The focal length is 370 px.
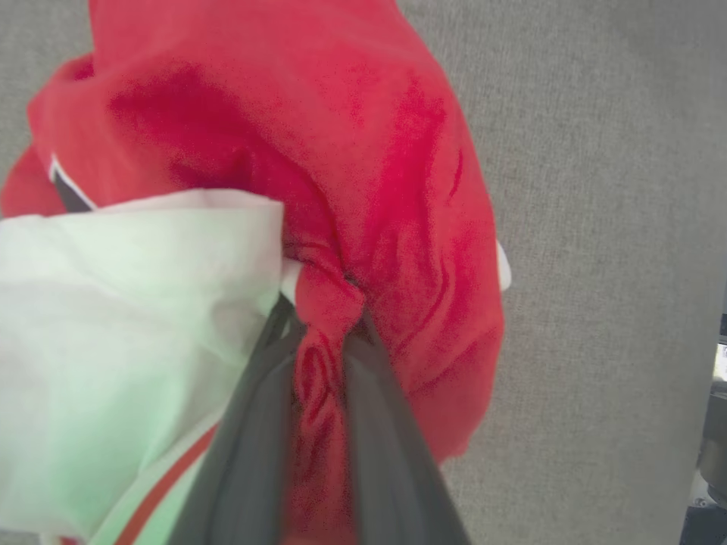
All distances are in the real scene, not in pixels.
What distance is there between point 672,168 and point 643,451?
13.9cm

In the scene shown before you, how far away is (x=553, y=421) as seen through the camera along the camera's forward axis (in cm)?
17.1

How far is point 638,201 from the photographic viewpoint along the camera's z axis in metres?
0.18

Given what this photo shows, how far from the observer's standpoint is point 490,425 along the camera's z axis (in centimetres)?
16.6

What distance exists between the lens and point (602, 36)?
185 mm

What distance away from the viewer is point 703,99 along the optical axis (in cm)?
19.3

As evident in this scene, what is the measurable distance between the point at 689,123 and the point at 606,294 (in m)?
0.10

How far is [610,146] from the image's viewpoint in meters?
0.18

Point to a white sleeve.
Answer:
(104, 317)

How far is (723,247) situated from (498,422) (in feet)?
0.49

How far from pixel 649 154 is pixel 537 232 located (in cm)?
7.5

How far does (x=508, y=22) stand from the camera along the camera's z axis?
6.98 inches

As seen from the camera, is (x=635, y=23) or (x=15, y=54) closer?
(x=15, y=54)

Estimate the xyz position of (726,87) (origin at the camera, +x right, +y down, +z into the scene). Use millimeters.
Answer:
(196, -100, 196)

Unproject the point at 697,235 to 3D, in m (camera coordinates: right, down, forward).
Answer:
(0.168, -0.018, 0.189)

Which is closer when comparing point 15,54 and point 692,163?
point 15,54

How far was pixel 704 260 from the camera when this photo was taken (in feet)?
0.62

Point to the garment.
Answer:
(324, 151)
